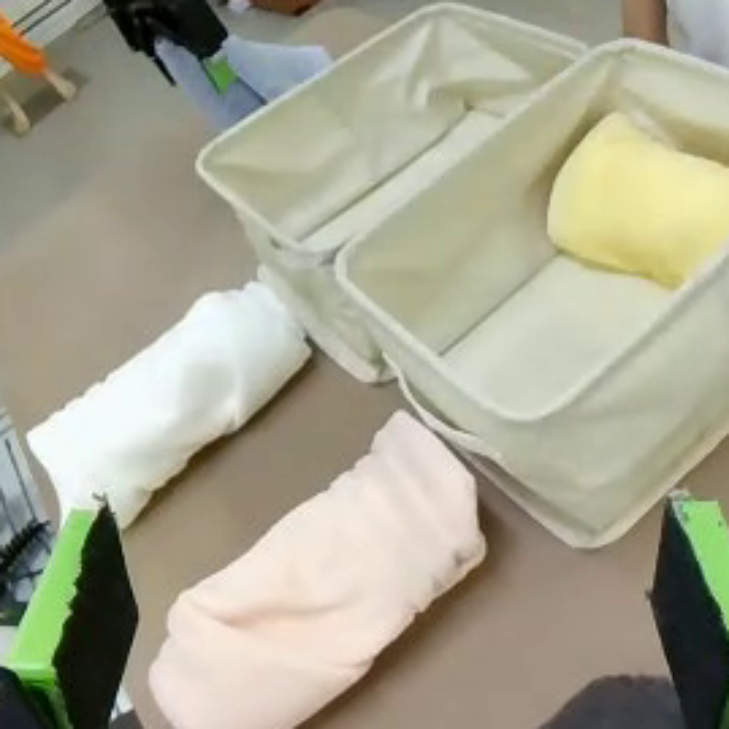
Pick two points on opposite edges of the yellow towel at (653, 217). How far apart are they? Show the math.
Actual size ≈ 9.1 cm
Endpoints: (630, 271), (682, 152)
Apparent size = √((682 − 630)² + (271 − 152)²) = 130 px
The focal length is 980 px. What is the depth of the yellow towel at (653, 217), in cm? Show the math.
Distance = focal length × actual size / apparent size = 980 × 9.1 / 130 = 68.6 cm
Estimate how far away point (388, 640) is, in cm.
53.9
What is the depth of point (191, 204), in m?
1.03
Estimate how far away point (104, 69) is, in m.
3.89
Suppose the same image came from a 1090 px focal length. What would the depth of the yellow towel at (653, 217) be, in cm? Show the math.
Distance = focal length × actual size / apparent size = 1090 × 9.1 / 130 = 76.3 cm
